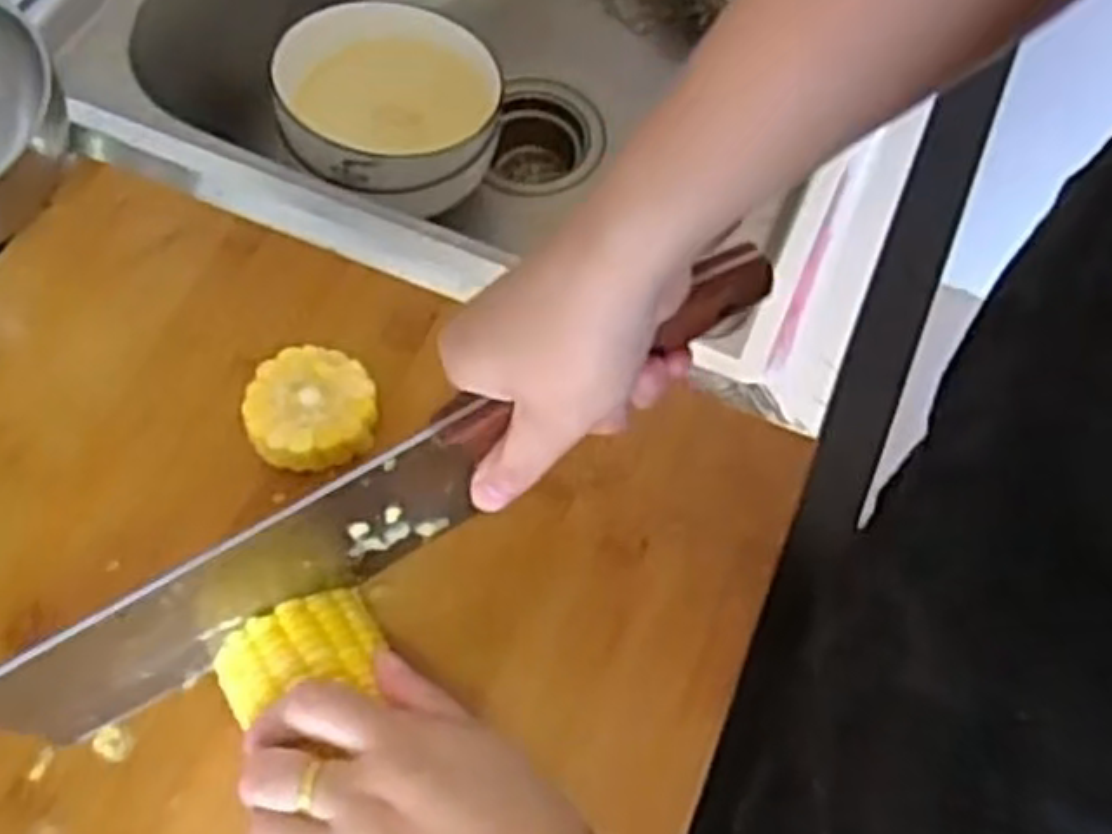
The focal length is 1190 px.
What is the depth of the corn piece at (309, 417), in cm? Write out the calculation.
Opposite edges: (240, 408), (377, 408)
True size ≈ 6.0 cm
Apparent size = 377 - 240 = 137 px
Depth = focal length · true size / apparent size = 1190 · 6.0 / 137 = 52.1 cm
